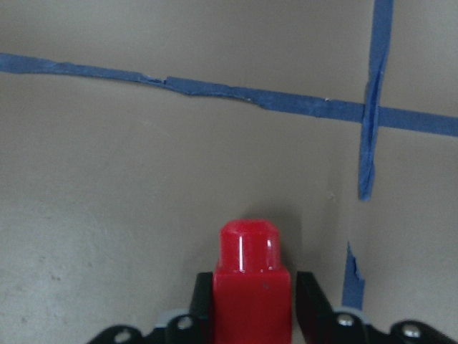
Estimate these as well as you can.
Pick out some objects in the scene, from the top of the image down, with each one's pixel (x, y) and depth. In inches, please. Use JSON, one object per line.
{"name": "blue tape strip", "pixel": [382, 16], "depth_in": 6.7}
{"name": "blue tape strip", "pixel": [282, 102], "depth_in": 6.7}
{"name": "blue tape strip", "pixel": [353, 287], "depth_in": 6.4}

